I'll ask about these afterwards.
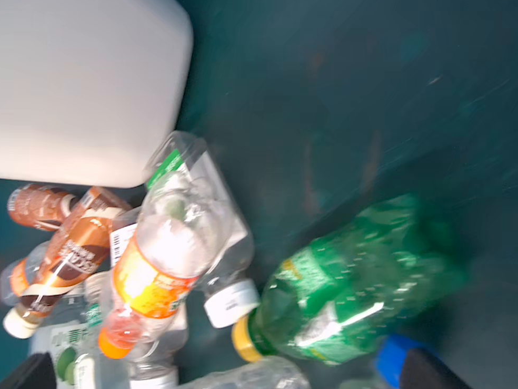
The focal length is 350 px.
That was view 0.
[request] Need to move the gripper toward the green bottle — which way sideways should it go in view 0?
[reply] right
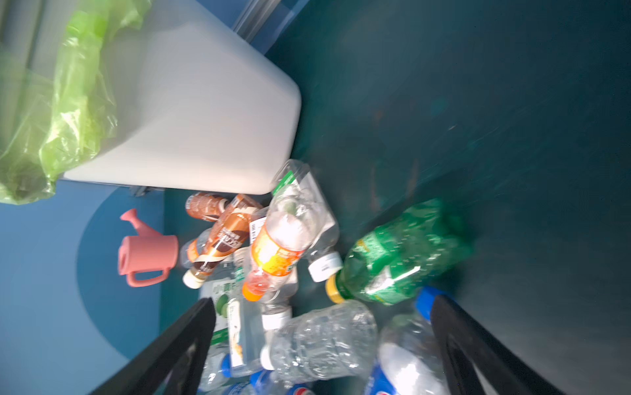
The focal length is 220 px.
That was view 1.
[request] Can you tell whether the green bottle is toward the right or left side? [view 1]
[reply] right
